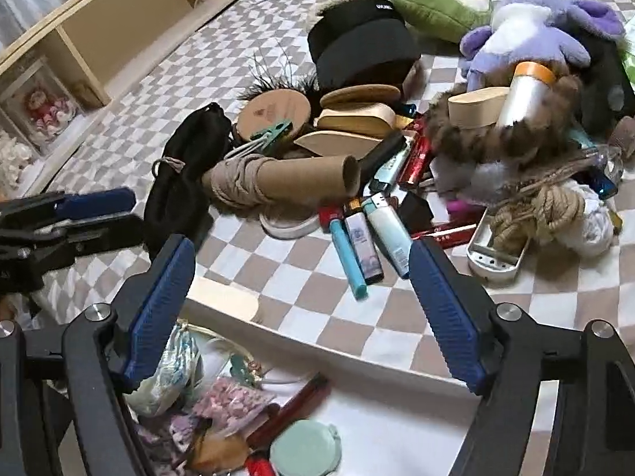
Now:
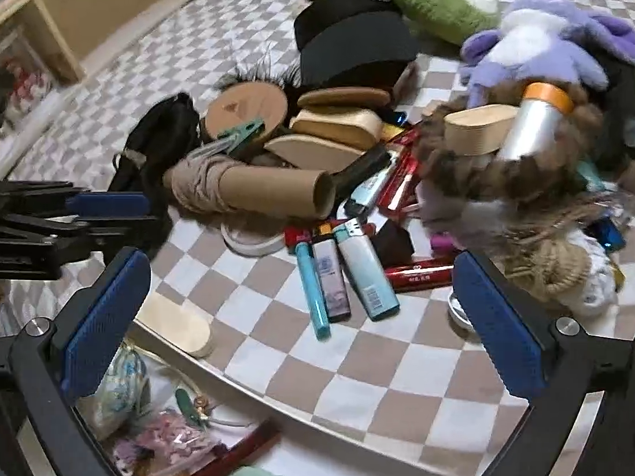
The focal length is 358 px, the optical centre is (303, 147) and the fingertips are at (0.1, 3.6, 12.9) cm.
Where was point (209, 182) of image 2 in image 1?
[247, 176]
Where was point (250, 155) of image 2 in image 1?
[281, 152]
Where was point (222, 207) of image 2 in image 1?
[260, 197]
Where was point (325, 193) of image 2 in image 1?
[352, 174]
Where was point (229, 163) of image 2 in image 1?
[263, 159]
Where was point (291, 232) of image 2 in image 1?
[324, 212]
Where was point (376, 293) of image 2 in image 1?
[404, 254]
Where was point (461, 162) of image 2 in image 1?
[465, 133]
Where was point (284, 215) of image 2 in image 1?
[317, 198]
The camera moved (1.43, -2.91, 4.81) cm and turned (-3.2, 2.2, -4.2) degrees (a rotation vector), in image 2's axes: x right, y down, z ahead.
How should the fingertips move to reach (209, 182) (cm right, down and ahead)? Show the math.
Match in image 1: (247, 176)
Lens distortion: small
With the camera's turn undone = (247, 176) rotated by (3.2, -2.2, 4.2) degrees = (232, 151)
Shift in y = 151 - 182 = -31 px
Pixels from centre = 151 - 147 = 4 px
Depth = (focal length · move down - pixels from centre · move ahead) / shift = (358 · (-2.91) - 4 · 4.81) / (-31) = (-1041.78 - 19.24) / (-31) = -1061.02 / (-31) = 34.2 cm
Right of the camera ≈ -9.3 cm
Down from the camera ≈ 3.4 cm
From the fingertips = (right, down, depth) - fingertips = (-9.3, 3.4, 34.2) - (0.1, 3.6, 12.9) = (-9.4, -0.2, 21.3) cm
Between the fingers? no
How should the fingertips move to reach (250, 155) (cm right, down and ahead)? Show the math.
Match in image 1: (281, 152)
Lens distortion: small
With the camera's turn undone = (281, 152) rotated by (3.2, -2.2, 4.2) degrees = (268, 130)
Shift in y = 130 - 155 = -25 px
Pixels from centre = 130 - 147 = -17 px
Depth = (focal length · move down - pixels from centre · move ahead) / shift = (358 · (-2.91) - (-17) · 4.81) / (-25) = (-1041.78 - (-81.77)) / (-25) = -960.01 / (-25) = 38.4 cm
Right of the camera = (x - centre x) · depth / focal length = (250 - 303) · 38.4 / 358 = -5.7 cm
Down from the camera = (y - centre y) · depth / focal length = (155 - 147) · 38.4 / 358 = 0.9 cm
From the fingertips = (right, down, depth) - fingertips = (-5.7, 0.9, 38.4) - (0.1, 3.6, 12.9) = (-5.8, -2.7, 25.5) cm
Between the fingers? no
